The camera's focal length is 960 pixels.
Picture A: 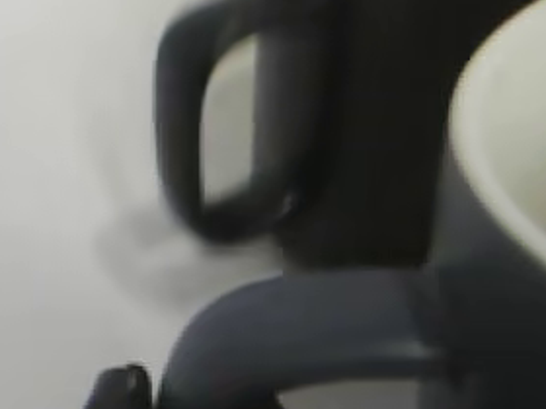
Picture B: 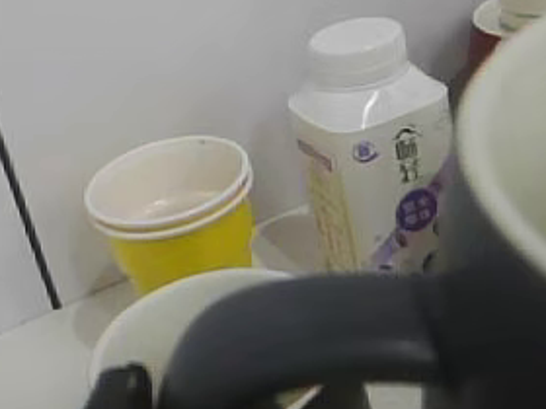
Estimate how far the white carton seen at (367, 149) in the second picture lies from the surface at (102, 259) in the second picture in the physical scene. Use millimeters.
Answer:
162 mm
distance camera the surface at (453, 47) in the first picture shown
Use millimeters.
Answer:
169 mm
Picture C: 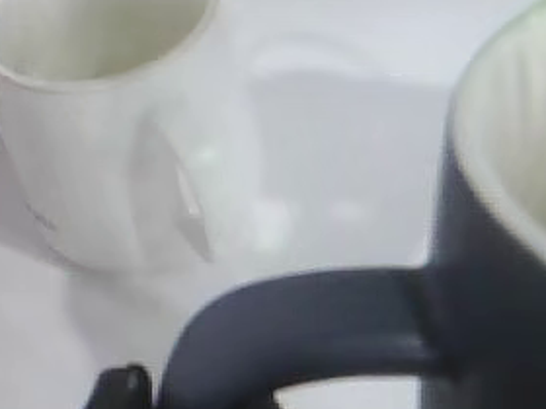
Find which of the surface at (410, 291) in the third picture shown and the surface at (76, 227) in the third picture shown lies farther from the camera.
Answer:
the surface at (76, 227) in the third picture shown
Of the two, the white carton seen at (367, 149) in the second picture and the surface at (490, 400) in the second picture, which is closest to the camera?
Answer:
the surface at (490, 400) in the second picture
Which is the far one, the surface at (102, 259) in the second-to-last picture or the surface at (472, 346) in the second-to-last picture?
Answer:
the surface at (102, 259) in the second-to-last picture
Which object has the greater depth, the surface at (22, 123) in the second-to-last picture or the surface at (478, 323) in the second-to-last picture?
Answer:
the surface at (22, 123) in the second-to-last picture
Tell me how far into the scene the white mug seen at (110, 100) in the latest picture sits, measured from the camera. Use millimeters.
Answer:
283 mm
